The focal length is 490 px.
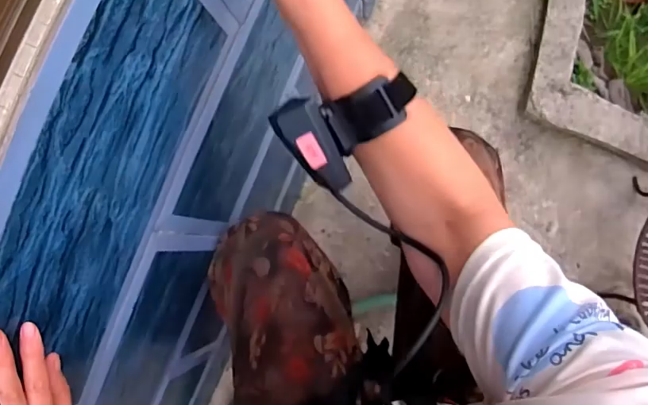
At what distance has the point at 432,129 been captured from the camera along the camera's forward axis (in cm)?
32.6

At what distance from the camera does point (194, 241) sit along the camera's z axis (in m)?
0.503

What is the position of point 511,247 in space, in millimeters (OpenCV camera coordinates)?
(117, 31, 290)

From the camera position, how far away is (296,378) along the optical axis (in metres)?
0.490

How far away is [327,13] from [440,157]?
0.123 meters

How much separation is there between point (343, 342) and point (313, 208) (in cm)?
42.1

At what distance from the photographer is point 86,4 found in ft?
0.728

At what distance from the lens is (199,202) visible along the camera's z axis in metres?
0.472

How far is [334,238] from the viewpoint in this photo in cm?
92.4

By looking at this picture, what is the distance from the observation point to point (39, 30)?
0.692ft

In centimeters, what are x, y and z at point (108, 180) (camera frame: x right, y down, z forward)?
(-14.5, -1.2, 31.0)

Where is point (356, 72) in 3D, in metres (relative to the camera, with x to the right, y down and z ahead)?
(0.023, -0.085, 0.316)

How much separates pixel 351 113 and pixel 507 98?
0.660 metres

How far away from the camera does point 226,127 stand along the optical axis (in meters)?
0.466

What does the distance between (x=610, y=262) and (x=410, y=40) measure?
1.969 feet

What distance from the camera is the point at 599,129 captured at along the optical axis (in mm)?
795
